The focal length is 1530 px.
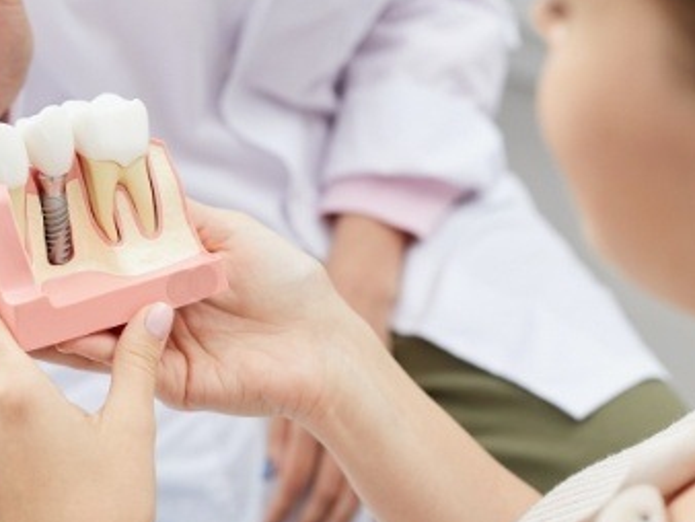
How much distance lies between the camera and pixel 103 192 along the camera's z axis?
785 millimetres

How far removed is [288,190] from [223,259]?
1.21ft

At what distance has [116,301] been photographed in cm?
76

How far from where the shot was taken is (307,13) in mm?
1130

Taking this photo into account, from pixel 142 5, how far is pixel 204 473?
0.33m

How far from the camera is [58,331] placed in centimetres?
75

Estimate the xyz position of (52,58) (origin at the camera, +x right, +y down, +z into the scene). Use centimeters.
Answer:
(-21, -14, 110)

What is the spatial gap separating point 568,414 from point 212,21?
0.38 meters

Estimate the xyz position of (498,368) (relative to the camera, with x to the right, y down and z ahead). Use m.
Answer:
(0.11, 0.08, 1.12)

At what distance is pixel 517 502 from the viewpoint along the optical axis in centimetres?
87

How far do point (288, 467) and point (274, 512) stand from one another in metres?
0.03

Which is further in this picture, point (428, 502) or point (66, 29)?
point (66, 29)

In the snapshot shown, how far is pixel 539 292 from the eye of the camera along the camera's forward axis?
117 cm

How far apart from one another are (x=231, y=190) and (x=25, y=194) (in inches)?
15.3

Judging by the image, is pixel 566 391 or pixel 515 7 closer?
pixel 566 391

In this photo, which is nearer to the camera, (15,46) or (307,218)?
(15,46)

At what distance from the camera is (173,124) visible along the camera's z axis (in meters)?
1.14

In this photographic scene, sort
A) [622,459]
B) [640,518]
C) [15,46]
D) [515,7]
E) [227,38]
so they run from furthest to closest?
[515,7], [227,38], [15,46], [622,459], [640,518]

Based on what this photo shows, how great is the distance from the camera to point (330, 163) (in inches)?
46.2

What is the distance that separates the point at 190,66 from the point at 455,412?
1.04ft

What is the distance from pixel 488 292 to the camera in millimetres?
1157

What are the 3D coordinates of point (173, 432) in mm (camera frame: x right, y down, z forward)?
(-123, 121, 1079)

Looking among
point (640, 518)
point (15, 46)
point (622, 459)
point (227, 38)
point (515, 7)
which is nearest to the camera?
point (640, 518)
